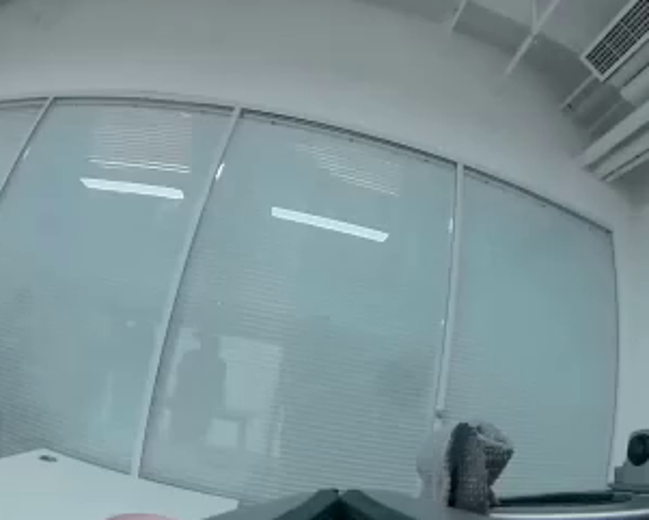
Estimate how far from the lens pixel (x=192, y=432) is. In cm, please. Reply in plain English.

From where the picture was taken, pixel (x=192, y=432) is about 98.2 centimetres away.

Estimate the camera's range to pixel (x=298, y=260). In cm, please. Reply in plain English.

Relative to the camera, pixel (x=298, y=260) sits at a depth of 126.7 centimetres.

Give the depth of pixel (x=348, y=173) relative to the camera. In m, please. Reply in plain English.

Along the camera's viewing axis, pixel (x=348, y=173) is 1.450 metres out.

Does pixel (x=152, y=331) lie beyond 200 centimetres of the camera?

no

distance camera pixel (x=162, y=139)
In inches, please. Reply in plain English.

In this image, the depth of pixel (x=162, y=139) is roughly 55.0 inches.

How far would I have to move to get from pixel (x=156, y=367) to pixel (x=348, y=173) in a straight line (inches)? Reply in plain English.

The real-world distance between pixel (x=156, y=367) and pixel (x=348, y=173) is approximately 43.4 inches.

